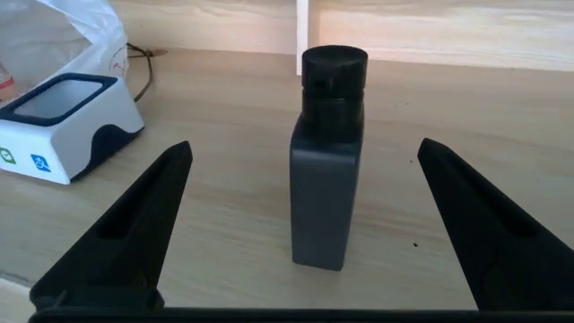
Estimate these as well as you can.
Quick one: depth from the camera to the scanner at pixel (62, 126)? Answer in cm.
Roughly 27.2 cm.
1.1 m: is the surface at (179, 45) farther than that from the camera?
No.
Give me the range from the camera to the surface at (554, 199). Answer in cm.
Roughly 25.5 cm.
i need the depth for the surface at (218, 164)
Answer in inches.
Roughly 12.2 in.
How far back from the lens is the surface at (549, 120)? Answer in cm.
Roughly 35.1 cm.
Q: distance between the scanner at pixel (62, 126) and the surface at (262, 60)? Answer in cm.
Roughly 36.7 cm.
